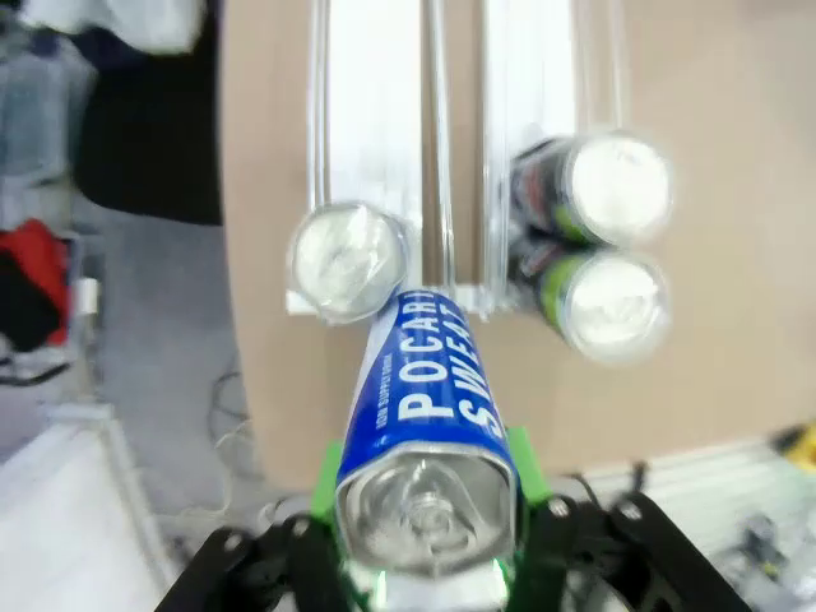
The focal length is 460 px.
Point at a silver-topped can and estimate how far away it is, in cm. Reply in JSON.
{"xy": [604, 298], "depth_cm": 20.0}
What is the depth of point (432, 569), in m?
0.106
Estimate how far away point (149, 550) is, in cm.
136.9
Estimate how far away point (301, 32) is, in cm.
29.1
